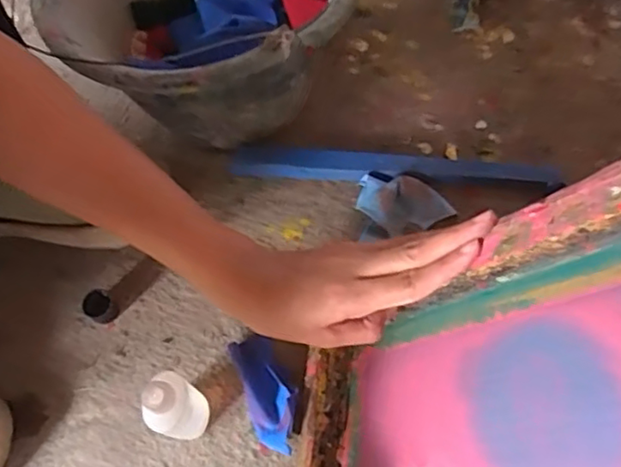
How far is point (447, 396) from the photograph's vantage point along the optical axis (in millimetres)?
366

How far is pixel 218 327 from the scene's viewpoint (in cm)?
51.7

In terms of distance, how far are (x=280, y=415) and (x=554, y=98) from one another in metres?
0.39

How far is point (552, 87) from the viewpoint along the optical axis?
600 mm

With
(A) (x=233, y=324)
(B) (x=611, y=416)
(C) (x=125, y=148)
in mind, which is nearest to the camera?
(B) (x=611, y=416)

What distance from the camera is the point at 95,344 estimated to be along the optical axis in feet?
1.70

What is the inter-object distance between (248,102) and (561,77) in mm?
313

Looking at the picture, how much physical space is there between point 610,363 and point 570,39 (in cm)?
45.5

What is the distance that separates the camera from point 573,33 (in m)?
0.63

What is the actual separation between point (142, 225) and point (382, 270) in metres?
0.14

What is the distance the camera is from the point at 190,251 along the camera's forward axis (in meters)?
0.38

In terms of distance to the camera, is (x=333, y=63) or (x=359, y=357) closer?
(x=359, y=357)

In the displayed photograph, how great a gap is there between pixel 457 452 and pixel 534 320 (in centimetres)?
9.0

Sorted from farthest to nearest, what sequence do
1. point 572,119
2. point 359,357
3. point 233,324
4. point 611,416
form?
point 572,119 → point 233,324 → point 359,357 → point 611,416

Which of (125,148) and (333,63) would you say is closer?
(125,148)

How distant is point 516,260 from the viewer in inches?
12.02

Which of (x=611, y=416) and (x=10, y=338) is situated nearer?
(x=611, y=416)

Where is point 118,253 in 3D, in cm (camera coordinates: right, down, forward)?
(-16.9, 1.8, 54.8)

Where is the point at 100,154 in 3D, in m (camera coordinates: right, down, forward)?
(-0.120, -0.045, 0.354)

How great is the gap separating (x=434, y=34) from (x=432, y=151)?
136mm

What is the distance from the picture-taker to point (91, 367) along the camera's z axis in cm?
50.9

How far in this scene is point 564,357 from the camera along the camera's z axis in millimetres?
294

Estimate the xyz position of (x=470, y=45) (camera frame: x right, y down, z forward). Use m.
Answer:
(0.161, -0.188, 0.623)
